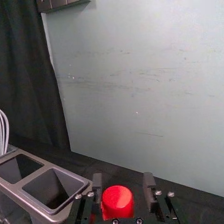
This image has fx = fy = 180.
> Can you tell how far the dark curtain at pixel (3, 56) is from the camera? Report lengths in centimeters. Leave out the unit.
77.0
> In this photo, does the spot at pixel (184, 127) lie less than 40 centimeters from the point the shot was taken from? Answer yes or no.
no
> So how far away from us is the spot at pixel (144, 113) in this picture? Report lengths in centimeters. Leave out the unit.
73.4
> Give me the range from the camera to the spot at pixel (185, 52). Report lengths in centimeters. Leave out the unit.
58.4
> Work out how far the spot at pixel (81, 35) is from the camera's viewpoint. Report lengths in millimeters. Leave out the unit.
763
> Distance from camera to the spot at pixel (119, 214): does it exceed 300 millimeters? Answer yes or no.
no
